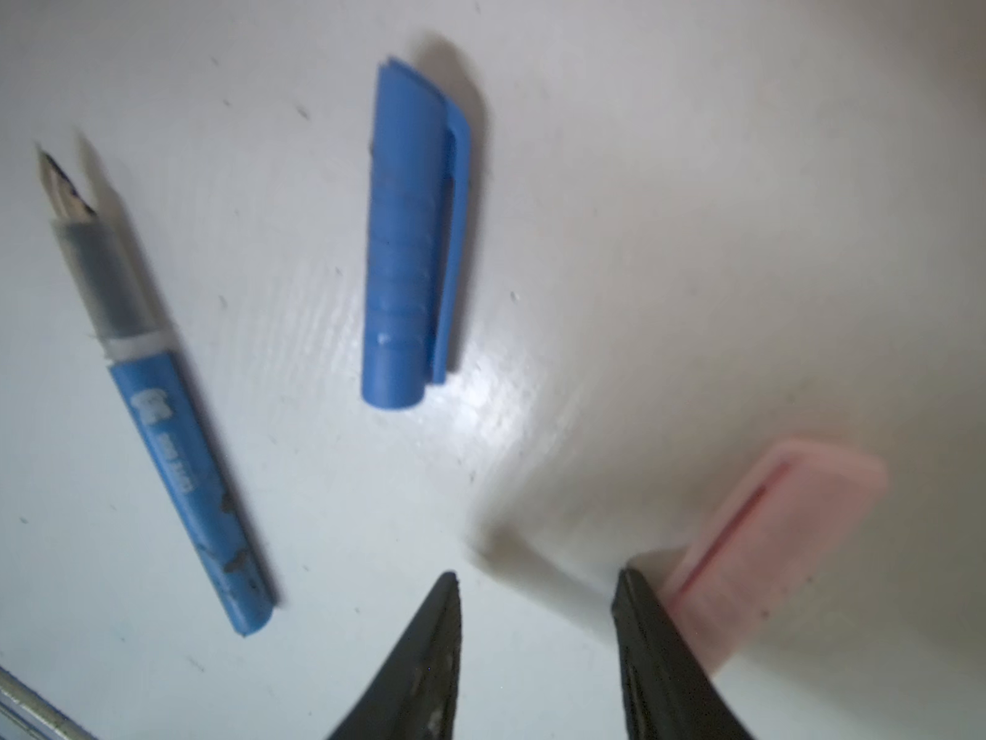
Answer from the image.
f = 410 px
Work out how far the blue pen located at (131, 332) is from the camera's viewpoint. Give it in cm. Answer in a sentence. The blue pen located at (131, 332) lies at roughly 9.9 cm from the camera.
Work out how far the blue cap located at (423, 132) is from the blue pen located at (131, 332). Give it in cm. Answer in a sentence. As the crow flies, the blue cap located at (423, 132) to the blue pen located at (131, 332) is 8.9 cm.
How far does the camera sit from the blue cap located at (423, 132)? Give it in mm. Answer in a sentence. In this image, the depth of the blue cap located at (423, 132) is roughly 68 mm.
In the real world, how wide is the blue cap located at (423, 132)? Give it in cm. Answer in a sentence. The breadth of the blue cap located at (423, 132) is about 1.6 cm.
